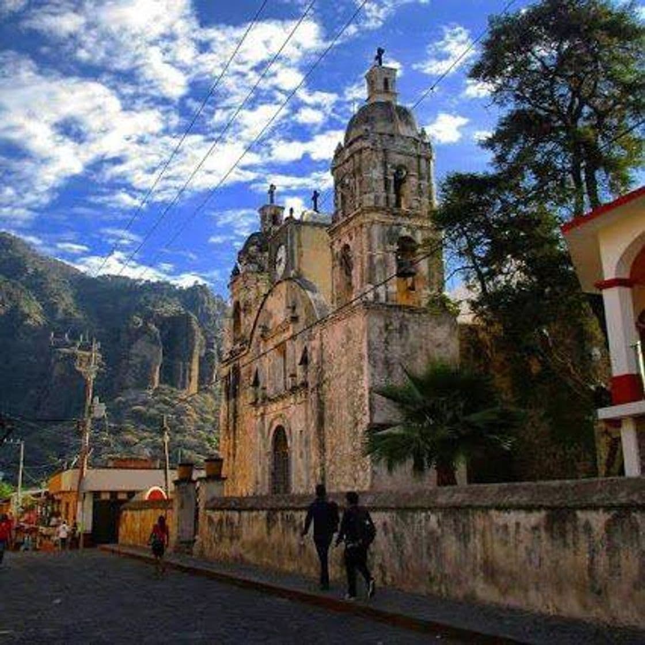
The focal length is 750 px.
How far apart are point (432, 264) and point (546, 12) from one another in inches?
394

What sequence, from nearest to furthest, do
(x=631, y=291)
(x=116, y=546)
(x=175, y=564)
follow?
(x=631, y=291)
(x=175, y=564)
(x=116, y=546)

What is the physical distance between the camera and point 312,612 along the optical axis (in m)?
9.45

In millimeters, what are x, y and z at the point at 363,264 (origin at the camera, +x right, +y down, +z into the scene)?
(1420, -2024, 26328)

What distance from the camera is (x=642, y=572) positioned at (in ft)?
21.3

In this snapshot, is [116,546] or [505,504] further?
[116,546]

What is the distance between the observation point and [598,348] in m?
19.7

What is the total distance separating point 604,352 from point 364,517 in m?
12.1

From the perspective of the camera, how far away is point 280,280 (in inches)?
1126

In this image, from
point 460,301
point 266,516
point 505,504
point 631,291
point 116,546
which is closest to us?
point 505,504

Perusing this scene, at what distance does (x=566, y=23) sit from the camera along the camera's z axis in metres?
18.5

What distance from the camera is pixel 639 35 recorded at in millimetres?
18406

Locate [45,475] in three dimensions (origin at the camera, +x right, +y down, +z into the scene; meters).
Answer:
(-27.76, 15.39, 75.50)

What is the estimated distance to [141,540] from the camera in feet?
85.6

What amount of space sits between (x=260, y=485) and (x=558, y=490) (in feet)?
73.0

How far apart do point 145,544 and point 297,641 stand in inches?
777

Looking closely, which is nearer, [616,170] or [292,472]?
[616,170]

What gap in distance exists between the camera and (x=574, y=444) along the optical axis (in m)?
20.2

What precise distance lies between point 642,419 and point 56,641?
7.61 m

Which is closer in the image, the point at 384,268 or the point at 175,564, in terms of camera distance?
the point at 175,564

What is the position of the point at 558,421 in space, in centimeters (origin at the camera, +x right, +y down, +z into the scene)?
(614, 257, 1959)

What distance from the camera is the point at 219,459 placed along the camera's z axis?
19734 mm

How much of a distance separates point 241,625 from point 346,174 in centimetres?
2181
